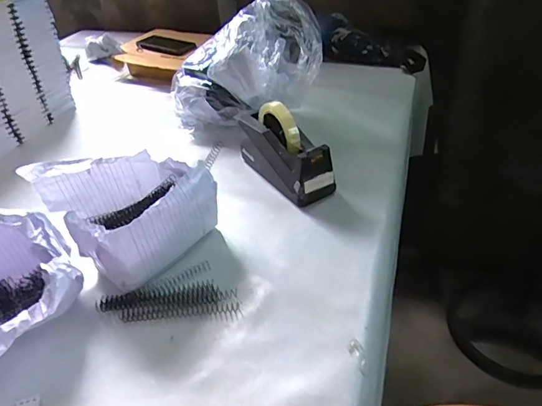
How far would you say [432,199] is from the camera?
4.982 feet

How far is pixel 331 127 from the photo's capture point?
891 mm

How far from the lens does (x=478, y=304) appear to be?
5.065 ft

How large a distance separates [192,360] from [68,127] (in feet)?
2.579

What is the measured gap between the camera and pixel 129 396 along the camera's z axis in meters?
0.462

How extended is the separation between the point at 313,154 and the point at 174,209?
0.236m

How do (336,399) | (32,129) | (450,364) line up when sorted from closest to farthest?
(336,399), (32,129), (450,364)

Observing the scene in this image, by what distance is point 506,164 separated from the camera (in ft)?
4.235

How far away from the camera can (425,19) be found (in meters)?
1.271

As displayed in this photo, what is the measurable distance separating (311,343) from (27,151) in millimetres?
822

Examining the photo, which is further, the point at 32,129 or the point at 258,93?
the point at 32,129

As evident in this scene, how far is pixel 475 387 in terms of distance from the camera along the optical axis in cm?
135.0

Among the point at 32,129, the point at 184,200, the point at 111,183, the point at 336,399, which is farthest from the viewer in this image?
the point at 32,129

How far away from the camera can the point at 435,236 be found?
157.0 centimetres

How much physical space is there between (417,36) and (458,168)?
1.471 ft

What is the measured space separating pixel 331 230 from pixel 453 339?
105.1 cm

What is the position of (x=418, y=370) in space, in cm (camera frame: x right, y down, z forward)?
(46.6, 53.1, 134.8)

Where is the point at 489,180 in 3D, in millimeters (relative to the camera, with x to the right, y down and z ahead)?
(704, -73, 1376)

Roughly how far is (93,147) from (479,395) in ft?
4.398

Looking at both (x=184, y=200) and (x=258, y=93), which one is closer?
(x=184, y=200)

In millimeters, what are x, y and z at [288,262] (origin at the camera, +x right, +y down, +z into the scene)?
(24, 85, 609)

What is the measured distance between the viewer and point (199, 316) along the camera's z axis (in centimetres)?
54.1

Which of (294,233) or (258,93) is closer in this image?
(294,233)
